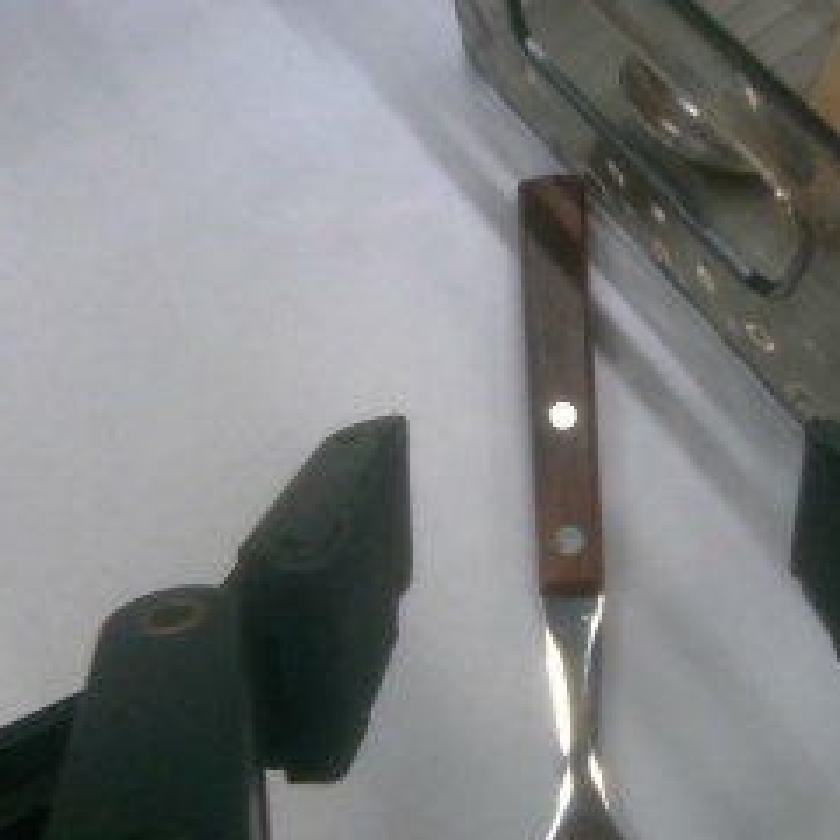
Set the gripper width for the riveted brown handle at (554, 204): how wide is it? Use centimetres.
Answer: 1.4 cm
